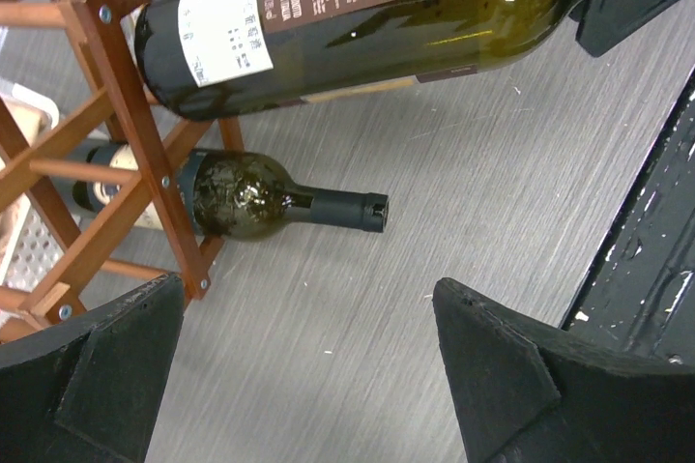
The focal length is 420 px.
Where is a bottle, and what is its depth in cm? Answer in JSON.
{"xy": [238, 56], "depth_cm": 20.1}
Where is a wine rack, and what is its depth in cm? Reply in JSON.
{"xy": [44, 307], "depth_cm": 20.8}
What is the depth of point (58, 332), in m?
0.093
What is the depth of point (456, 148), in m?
0.379
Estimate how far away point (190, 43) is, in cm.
20.6
